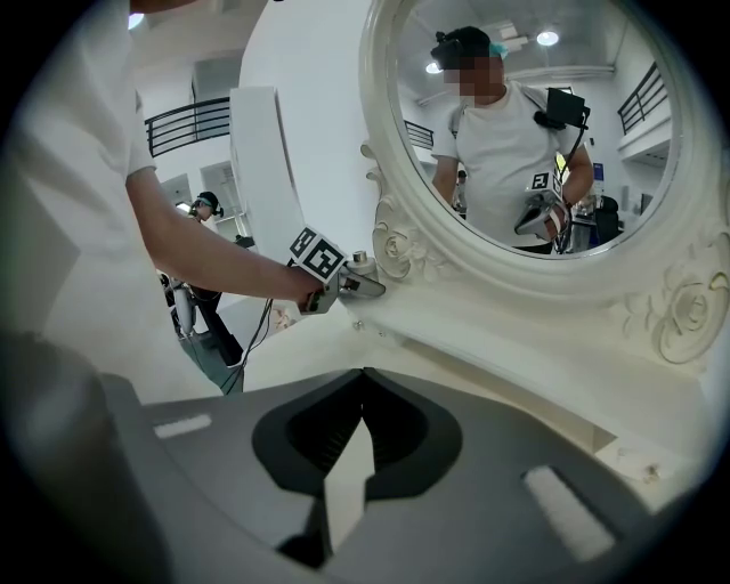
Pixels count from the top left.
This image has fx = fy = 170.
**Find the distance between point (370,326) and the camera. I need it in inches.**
14.5 inches

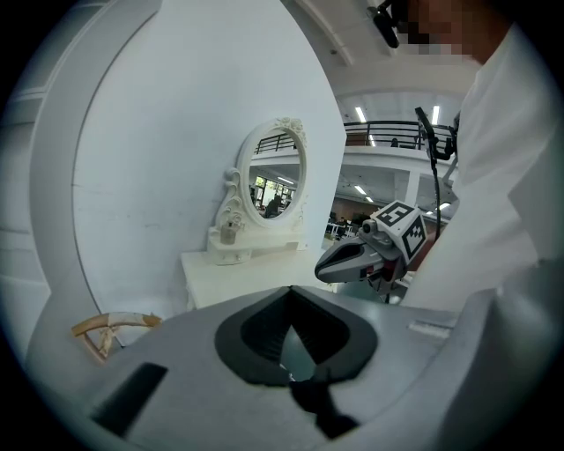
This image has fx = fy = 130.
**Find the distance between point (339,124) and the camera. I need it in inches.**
49.7 inches

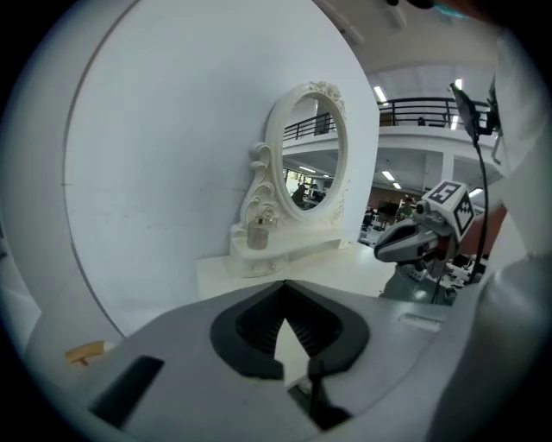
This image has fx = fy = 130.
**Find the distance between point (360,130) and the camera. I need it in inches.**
31.4 inches

